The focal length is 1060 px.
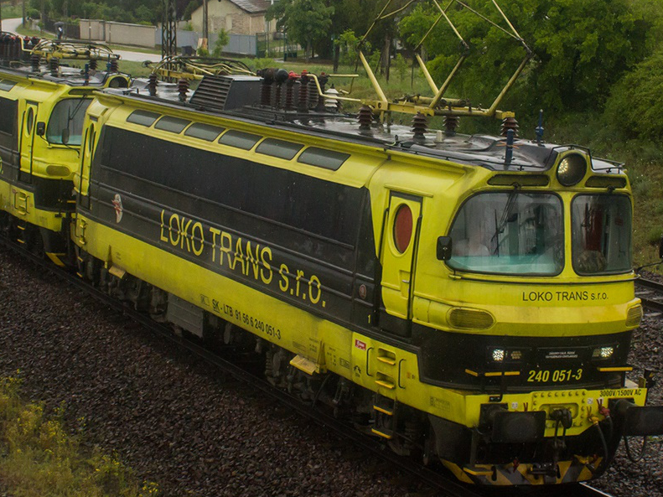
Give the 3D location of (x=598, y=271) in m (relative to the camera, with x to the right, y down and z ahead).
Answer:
(2.32, 0.20, 9.22)

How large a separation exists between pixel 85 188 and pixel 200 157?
151 inches

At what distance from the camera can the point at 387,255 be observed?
935cm

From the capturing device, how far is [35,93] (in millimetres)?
17906

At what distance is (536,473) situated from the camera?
9.15 meters

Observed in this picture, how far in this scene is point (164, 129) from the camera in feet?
45.5

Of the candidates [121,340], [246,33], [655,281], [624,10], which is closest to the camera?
[121,340]

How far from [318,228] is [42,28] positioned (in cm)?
5832

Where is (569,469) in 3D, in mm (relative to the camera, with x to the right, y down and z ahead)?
(2070, 1918, 9338)

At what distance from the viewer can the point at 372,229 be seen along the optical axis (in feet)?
31.4

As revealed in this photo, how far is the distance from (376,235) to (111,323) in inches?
271

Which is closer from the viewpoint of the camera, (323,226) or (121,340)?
(323,226)

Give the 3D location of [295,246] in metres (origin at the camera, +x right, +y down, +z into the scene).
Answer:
(-0.36, -0.02, 10.69)

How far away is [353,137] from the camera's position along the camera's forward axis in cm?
1035

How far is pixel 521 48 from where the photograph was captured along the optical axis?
2769 centimetres

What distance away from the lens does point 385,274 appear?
30.7ft

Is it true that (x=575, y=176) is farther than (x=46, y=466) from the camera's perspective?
No

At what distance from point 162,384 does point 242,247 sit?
7.41 feet

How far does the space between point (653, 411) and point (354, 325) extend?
2725 mm

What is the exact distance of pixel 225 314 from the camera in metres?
12.3

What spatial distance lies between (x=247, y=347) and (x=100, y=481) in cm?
310

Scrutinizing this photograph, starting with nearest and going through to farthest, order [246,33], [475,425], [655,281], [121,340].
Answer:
[475,425] < [121,340] < [655,281] < [246,33]
